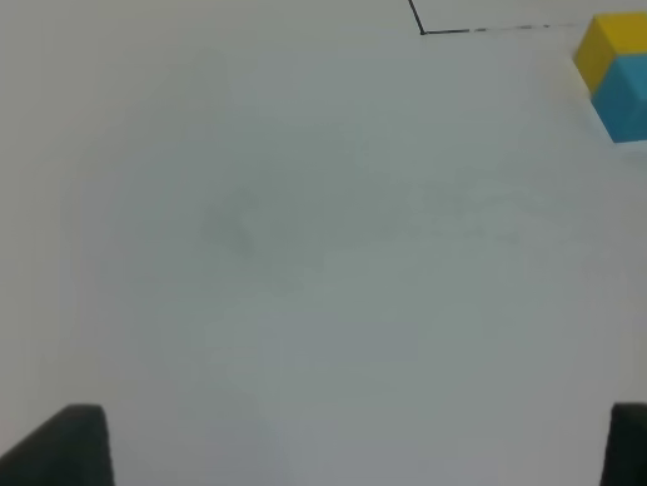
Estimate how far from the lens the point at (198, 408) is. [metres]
Looks like 0.353 m.

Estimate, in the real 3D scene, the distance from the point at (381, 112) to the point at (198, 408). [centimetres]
Straight line: 22.3 cm.

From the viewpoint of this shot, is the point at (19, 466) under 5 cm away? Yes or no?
No.

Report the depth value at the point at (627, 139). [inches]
18.9 in or so.

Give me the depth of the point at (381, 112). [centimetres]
Roughly 47.9 cm from the viewpoint.

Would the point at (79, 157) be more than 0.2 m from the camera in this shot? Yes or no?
Yes.

